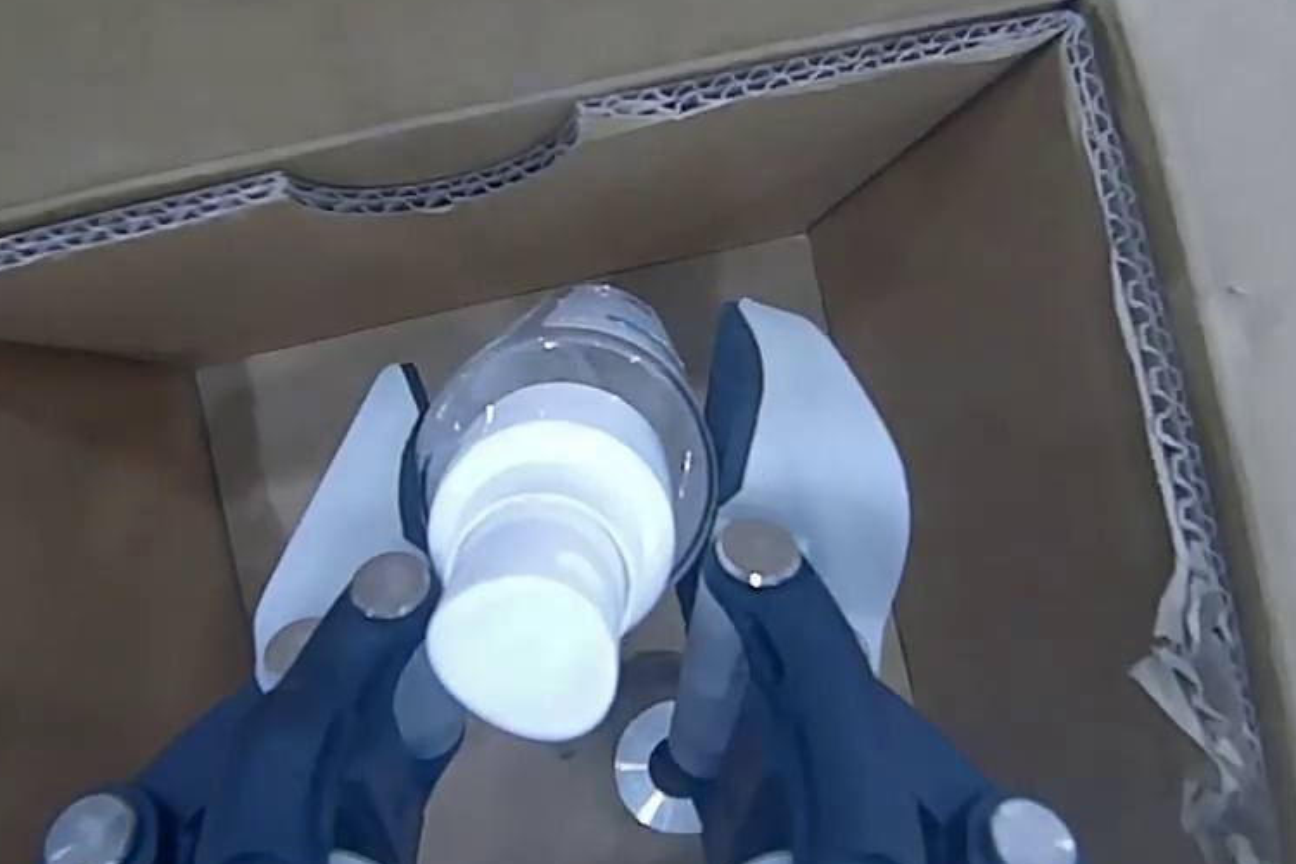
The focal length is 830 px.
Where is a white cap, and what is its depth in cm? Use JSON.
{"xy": [550, 522], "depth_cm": 8.3}
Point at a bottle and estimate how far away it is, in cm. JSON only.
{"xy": [565, 446], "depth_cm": 9.2}
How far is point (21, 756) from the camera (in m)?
0.172
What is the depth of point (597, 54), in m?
0.135
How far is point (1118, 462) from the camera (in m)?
0.155
